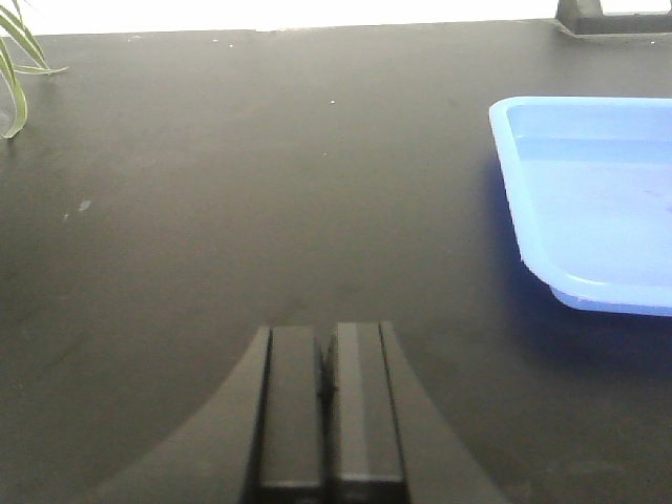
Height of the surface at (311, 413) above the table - 0.14 m
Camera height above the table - 0.22 m
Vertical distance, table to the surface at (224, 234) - 0.00 m
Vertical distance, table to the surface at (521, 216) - 0.04 m
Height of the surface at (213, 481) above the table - 0.16 m
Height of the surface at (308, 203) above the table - 0.00 m
